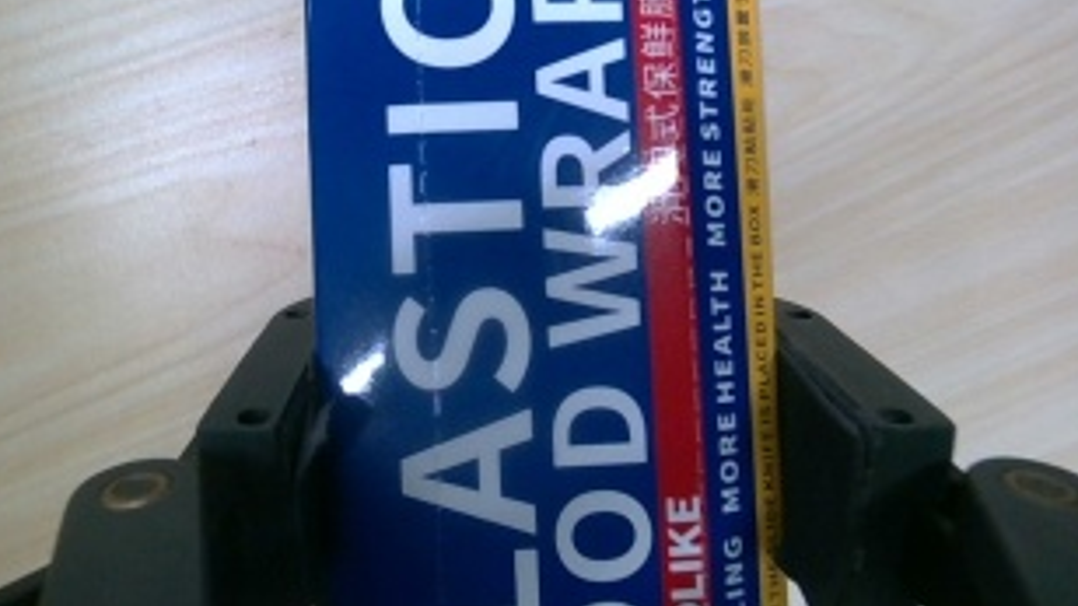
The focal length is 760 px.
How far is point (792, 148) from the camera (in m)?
0.20
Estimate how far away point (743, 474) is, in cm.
8.5
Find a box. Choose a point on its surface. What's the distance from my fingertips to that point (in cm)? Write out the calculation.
Where the fingertips would meet: at (534, 352), depth ≈ 11.4 cm
Box: at (554, 583), depth ≈ 8.2 cm
Ahead = object depth - fingertip depth = 8.2 - 11.4 = -3.2 cm
Right of the fingertips ≈ 0.0 cm
Down from the fingertips ≈ 2.3 cm
Straight-line distance = sqrt(ahead^2 + right^2 + down^2) = sqrt((-3.2)^2 + 0.0^2 + 2.3^2) = 3.9 cm
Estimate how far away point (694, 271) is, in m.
0.09
